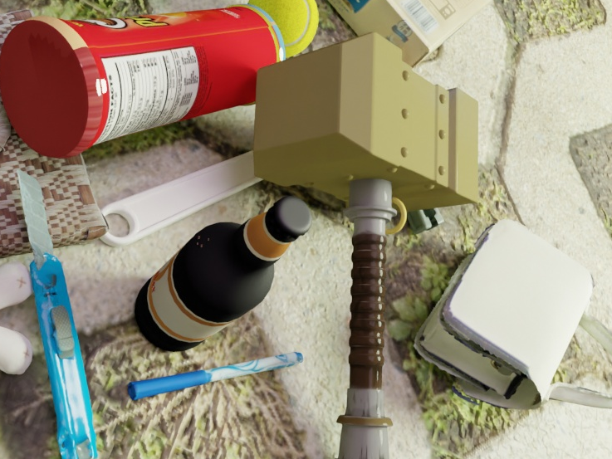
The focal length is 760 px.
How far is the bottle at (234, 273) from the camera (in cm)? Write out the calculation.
Endpoints: (151, 343), (301, 199)
Actual span ≈ 13.1 cm
Span in the image = √((301 − 151)² + (343 − 199)²) = 208 px
Distance = focal length × actual span ÷ span in the image = 760 × 13.1 ÷ 208 = 47.9 cm
